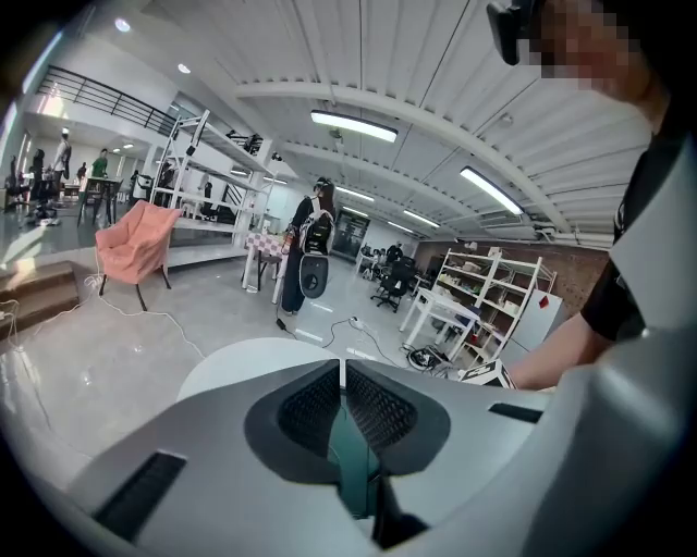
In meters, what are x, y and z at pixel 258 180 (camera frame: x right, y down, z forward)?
(-1.797, -2.106, 2.933)

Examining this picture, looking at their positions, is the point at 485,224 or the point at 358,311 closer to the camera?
the point at 358,311

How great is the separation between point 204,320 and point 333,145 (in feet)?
12.28

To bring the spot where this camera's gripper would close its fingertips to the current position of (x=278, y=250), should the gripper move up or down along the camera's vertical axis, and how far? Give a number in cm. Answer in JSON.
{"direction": "up", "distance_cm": 39.1}

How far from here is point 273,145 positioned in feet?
9.35

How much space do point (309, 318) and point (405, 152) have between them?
3115mm

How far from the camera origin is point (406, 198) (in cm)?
428.4

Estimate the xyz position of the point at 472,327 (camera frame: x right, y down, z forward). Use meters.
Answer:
(1.873, 0.710, 2.004)

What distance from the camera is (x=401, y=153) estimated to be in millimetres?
2447

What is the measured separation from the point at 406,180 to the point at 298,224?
3.00 meters

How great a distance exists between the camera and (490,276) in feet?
8.58

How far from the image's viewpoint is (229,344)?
114.0 centimetres

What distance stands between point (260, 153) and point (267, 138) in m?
0.36

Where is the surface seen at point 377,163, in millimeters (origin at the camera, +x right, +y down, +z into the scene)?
(728, -2543, 3129)

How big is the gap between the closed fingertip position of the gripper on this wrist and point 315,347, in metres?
0.51

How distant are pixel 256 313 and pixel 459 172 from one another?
371.8cm

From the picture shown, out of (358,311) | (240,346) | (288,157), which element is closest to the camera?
(240,346)

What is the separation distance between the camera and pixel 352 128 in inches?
67.33

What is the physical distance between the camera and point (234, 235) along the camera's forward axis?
3.13 meters

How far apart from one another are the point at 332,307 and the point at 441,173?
312.3 cm

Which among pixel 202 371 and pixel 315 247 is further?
pixel 315 247

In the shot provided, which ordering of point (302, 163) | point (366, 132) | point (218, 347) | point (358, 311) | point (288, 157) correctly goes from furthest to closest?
point (302, 163), point (288, 157), point (358, 311), point (366, 132), point (218, 347)

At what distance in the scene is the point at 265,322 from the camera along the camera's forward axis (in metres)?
1.58

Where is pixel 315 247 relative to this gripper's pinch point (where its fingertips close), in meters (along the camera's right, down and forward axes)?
(-0.299, -0.380, 1.524)

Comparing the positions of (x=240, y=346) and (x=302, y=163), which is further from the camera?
(x=302, y=163)

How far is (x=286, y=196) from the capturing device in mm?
4530

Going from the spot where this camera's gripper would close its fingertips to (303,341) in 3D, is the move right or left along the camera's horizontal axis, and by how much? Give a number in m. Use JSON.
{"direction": "left", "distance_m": 0.409}
